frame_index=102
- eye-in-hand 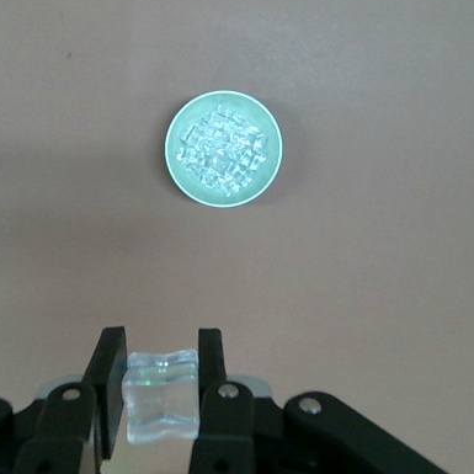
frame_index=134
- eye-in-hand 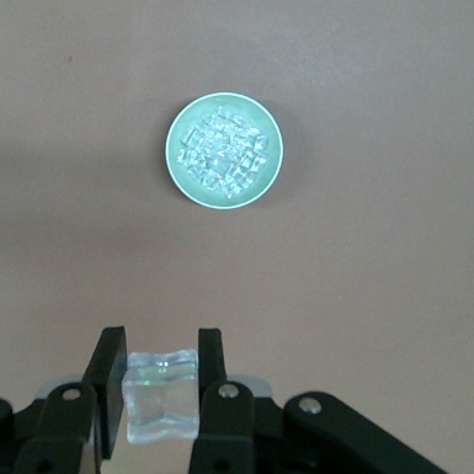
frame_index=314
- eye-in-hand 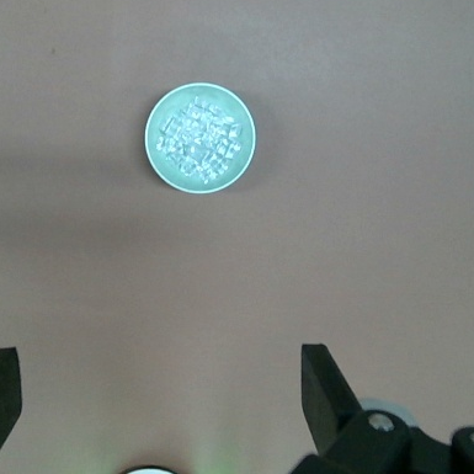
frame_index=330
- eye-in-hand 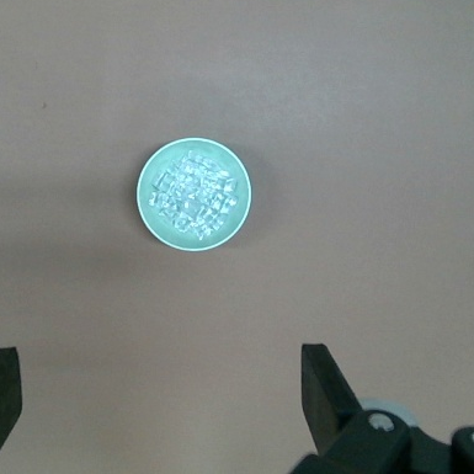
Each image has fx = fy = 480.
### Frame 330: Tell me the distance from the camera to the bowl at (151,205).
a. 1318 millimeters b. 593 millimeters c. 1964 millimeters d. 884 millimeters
b. 593 millimeters

